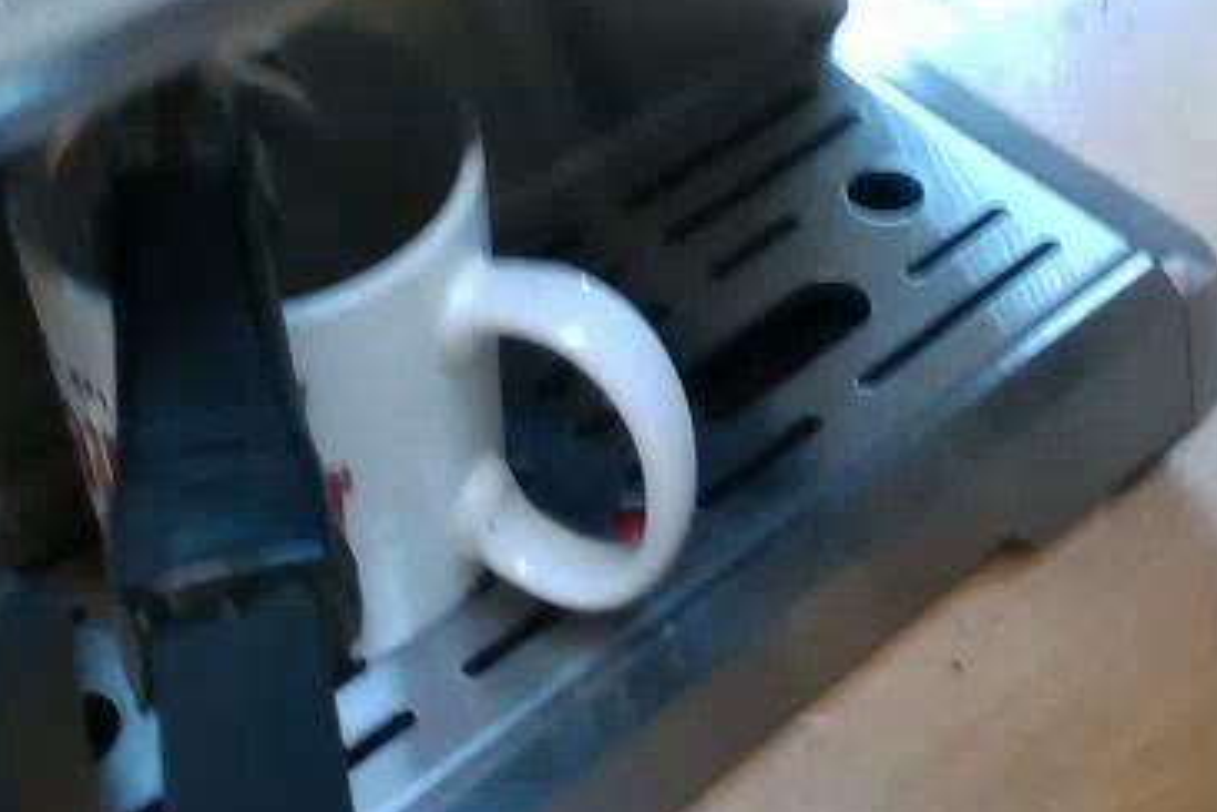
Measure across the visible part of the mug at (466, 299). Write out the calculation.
Real span ≈ 10.6 cm
Endpoints: (404, 51), (542, 600)
Span in pixels = √((542 - 404)² + (600 - 51)²) = 566 px
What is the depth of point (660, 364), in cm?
34.1
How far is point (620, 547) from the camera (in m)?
0.384
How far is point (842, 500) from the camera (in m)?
0.415
